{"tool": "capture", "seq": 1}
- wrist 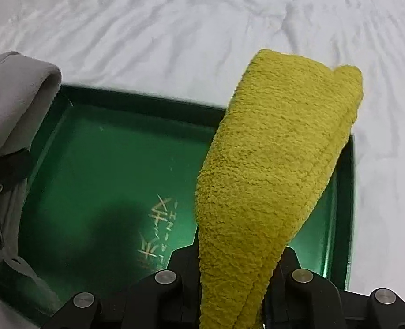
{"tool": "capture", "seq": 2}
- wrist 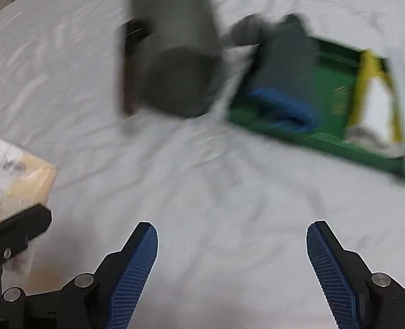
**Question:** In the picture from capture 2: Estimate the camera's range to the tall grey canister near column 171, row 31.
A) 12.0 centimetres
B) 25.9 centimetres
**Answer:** B

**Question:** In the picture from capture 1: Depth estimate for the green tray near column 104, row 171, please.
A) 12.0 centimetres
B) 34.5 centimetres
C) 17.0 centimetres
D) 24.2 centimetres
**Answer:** D

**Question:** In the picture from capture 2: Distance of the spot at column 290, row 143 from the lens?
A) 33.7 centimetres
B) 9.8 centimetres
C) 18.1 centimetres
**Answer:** A

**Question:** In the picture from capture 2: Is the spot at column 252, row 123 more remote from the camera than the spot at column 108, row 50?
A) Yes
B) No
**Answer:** B

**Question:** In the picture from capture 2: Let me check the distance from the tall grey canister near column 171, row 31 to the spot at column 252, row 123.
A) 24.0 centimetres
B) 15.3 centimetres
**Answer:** B

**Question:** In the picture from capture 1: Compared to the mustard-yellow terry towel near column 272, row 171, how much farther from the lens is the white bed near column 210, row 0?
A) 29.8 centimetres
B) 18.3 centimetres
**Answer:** A

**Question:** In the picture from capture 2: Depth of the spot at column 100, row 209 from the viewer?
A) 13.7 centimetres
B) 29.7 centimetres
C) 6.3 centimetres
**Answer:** B

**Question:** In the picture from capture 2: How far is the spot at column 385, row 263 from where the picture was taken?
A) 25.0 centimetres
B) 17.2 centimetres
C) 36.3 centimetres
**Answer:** A

